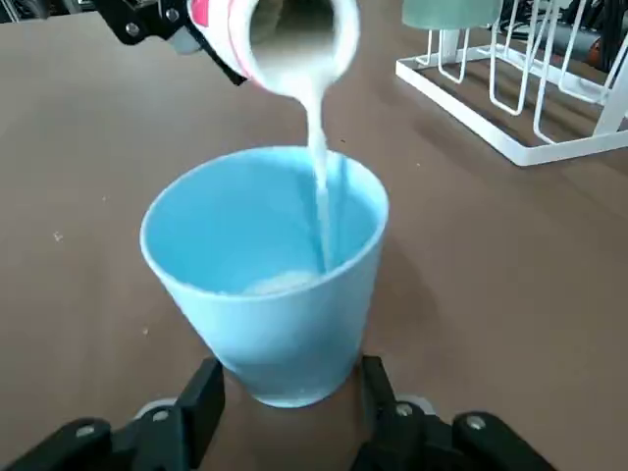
depth check: pixel (456, 125) beyond pixel (445, 356)? (Y/N)
Y
Where in the image can you see the blue ceramic cup? Don't guess: give "None" if it isn't shown.
(266, 285)
What is the distance between the camera and the thin white stream? Roughly is fine. Don't guess: give "None" if it isn't shown.
about 13cm
